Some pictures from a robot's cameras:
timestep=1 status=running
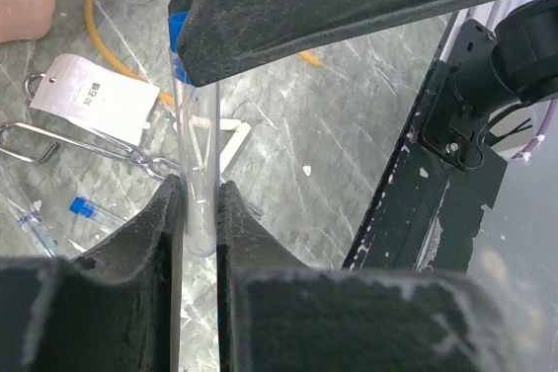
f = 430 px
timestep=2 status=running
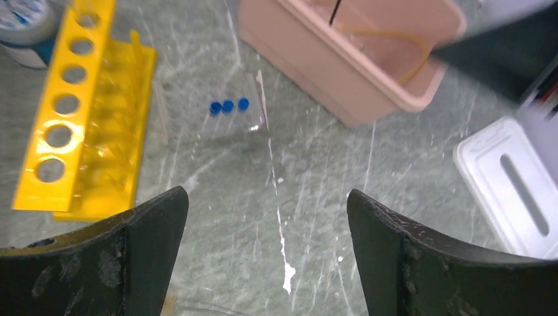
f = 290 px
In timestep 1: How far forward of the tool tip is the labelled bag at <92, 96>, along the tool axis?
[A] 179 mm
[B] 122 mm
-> A
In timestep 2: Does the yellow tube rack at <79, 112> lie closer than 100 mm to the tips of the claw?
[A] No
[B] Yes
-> A
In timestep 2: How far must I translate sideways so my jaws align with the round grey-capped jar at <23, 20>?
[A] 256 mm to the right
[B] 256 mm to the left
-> B
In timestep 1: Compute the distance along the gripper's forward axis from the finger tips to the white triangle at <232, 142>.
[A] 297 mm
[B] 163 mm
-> B
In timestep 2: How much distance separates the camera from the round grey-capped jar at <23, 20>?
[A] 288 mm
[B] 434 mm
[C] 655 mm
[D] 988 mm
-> A
